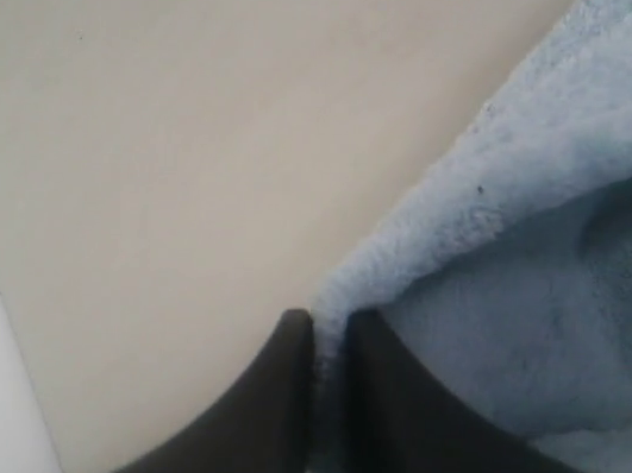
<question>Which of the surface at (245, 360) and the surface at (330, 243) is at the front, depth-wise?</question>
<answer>surface at (330, 243)</answer>
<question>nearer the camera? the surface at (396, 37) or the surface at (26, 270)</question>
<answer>surface at (396, 37)</answer>
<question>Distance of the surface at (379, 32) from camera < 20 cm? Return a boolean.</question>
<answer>False</answer>
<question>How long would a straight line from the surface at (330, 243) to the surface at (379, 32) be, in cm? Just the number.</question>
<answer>11.5</answer>
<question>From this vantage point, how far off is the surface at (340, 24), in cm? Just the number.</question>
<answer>31.0</answer>
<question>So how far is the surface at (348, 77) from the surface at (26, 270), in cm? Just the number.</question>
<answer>38.2</answer>
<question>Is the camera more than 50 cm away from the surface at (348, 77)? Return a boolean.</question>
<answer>False</answer>
